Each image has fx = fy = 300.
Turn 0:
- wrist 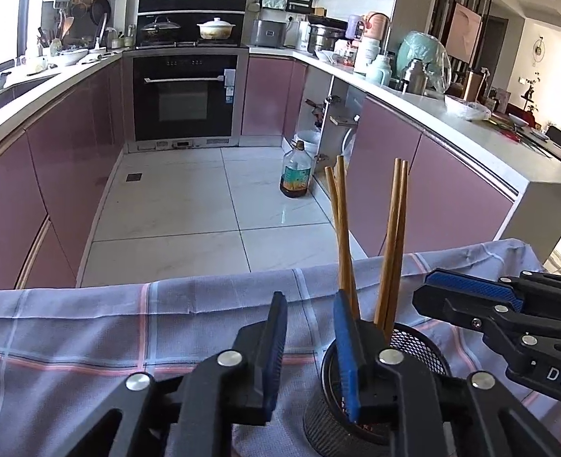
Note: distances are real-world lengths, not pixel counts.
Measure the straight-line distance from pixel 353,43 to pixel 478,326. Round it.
1.9 meters

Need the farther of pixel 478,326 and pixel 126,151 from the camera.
pixel 126,151

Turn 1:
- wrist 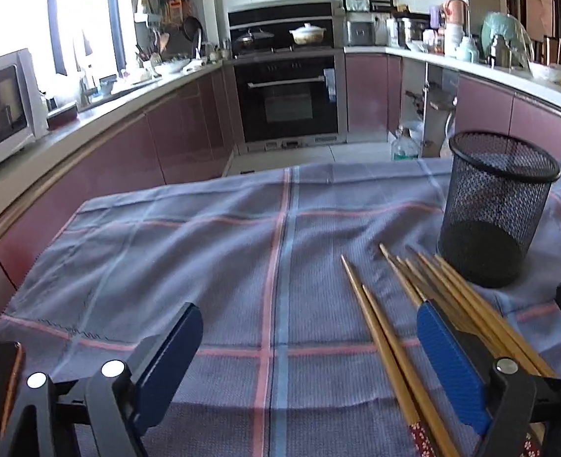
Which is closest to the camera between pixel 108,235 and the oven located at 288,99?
pixel 108,235

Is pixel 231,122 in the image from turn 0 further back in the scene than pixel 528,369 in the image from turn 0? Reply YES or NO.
YES

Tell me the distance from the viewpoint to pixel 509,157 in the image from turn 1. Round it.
0.2 meters

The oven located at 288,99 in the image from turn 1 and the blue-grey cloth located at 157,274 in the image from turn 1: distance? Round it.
2.3 meters

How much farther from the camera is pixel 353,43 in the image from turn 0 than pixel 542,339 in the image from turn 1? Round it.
1.4 meters

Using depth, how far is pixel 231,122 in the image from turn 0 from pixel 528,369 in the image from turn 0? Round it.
2.4 meters

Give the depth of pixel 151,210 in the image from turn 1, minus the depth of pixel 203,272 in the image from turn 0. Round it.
-1.0 meters

